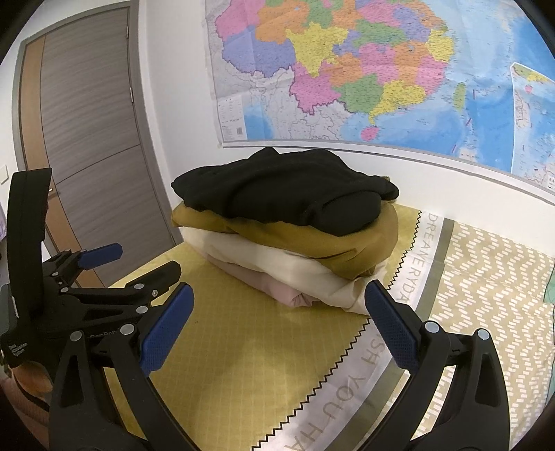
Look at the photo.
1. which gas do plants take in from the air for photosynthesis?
carbon dioxide
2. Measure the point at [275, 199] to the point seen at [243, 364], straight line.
7 in.
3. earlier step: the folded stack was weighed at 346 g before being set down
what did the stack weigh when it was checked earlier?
346 g
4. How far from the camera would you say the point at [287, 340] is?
9 in.
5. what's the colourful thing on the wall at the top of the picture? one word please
map
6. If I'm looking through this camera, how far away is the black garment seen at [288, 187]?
9 in.
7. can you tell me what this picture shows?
a stack of folded cloth items sits on a patterned surface in a room with a big map on the wall, with black gripper parts in the foreground.
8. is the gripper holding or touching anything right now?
no, nothing
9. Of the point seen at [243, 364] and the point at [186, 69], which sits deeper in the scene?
The point at [186, 69].
